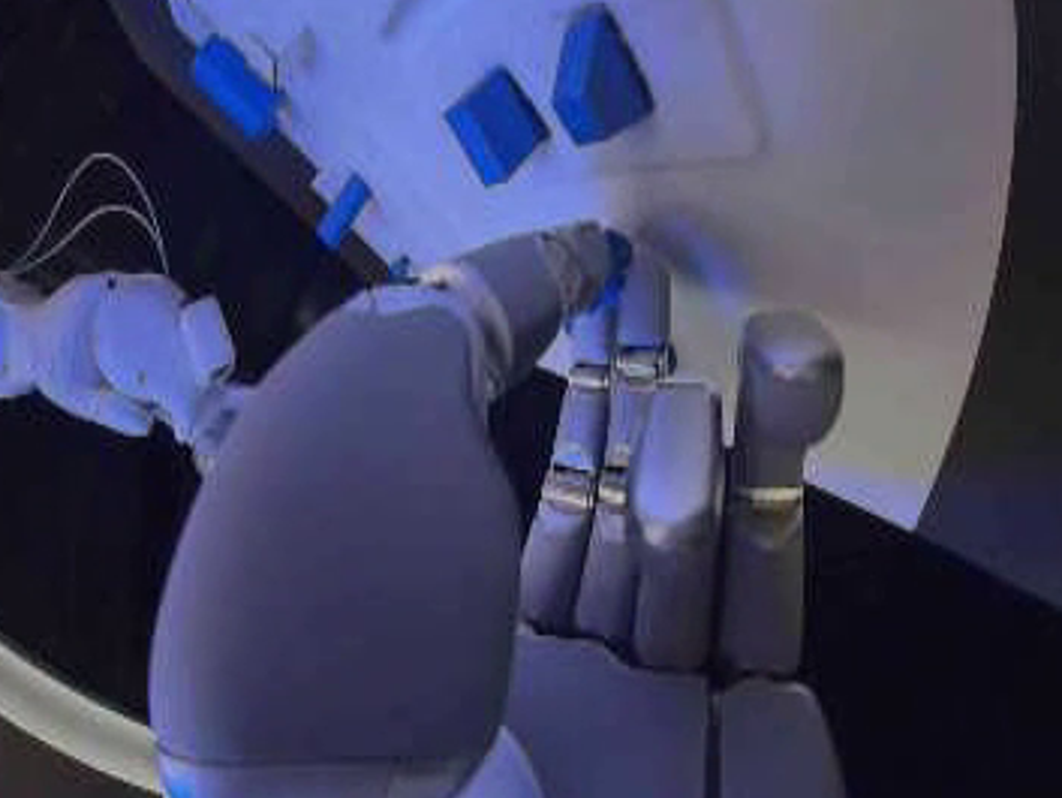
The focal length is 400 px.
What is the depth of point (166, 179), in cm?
46.8
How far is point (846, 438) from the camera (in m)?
0.120
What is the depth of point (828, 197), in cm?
6.5
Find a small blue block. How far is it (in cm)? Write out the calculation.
Pixel: (497, 124)
Edge pixels: (470, 91), (523, 164)
Span in the image = √((523 - 470)² + (164 - 91)²) = 90 px
Real span ≈ 2.1 cm
Depth = focal length · real span / span in the image = 400 · 2.1 / 90 = 9.3 cm
